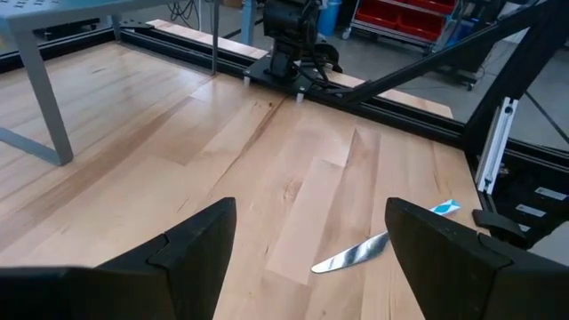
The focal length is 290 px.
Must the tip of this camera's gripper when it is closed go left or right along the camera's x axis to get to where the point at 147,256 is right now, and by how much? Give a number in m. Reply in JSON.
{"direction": "left", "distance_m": 0.041}

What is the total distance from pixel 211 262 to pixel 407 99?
2.087 feet

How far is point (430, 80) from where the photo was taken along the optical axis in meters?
3.152

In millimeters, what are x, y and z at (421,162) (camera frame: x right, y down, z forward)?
(213, -1, 452)

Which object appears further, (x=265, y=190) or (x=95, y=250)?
(x=265, y=190)

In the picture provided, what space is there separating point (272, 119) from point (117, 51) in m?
0.352

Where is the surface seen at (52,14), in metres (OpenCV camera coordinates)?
(-0.202, -0.128, 0.246)

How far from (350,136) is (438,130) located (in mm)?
165

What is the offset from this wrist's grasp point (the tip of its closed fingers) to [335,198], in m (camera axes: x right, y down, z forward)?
(0.050, 0.025, 0.245)

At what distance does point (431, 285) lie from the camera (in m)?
0.079

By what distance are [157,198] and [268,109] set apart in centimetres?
25.0

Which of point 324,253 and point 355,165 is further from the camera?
point 355,165

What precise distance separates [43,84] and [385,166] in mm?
411

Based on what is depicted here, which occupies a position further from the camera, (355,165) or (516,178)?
(516,178)

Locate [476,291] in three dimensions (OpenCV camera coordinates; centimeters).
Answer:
(4.2, 2.8, 6.3)

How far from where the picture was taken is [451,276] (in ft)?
0.233

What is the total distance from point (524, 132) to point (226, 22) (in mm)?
2913

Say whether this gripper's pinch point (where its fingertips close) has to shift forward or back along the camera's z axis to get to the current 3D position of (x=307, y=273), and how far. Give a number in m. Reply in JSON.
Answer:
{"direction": "forward", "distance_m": 0.161}

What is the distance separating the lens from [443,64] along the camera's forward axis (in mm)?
445

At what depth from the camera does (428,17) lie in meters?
3.548

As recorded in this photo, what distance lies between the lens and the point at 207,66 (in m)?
0.564

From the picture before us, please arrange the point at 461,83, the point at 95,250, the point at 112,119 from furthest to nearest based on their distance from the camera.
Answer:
the point at 461,83 → the point at 112,119 → the point at 95,250

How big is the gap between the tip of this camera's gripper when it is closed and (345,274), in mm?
195

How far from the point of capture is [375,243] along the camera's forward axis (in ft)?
1.020

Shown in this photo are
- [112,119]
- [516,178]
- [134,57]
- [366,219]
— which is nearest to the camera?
[366,219]

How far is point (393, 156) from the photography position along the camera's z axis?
0.449 m

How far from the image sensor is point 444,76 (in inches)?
131.65
